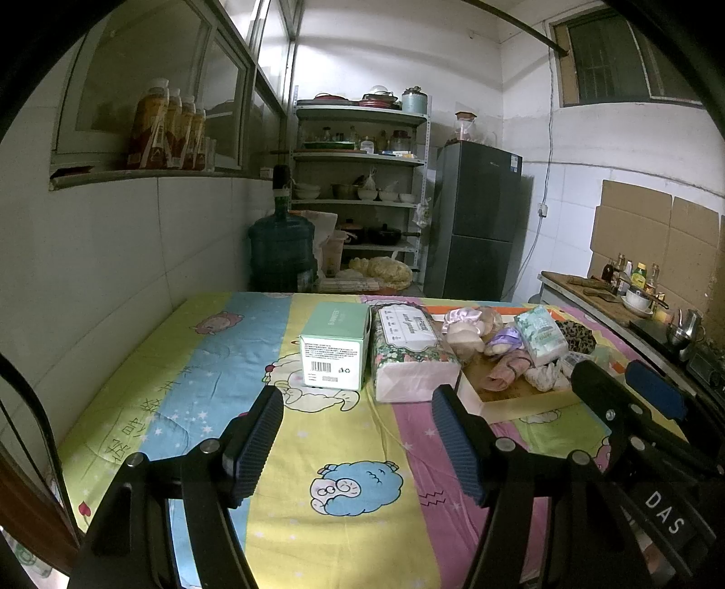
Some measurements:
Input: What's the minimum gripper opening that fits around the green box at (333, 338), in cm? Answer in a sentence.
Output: To fit around the green box at (333, 338), the fingers should spread 6.9 cm.
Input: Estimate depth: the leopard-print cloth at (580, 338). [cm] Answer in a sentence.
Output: Measured from the camera, the leopard-print cloth at (580, 338) is 31.6 cm away.
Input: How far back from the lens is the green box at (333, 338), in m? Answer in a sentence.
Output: The z-distance from the camera to the green box at (333, 338) is 0.272 m.
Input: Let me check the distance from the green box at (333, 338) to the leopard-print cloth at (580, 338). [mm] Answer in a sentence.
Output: The segment joining the green box at (333, 338) and the leopard-print cloth at (580, 338) has a length of 355 mm.
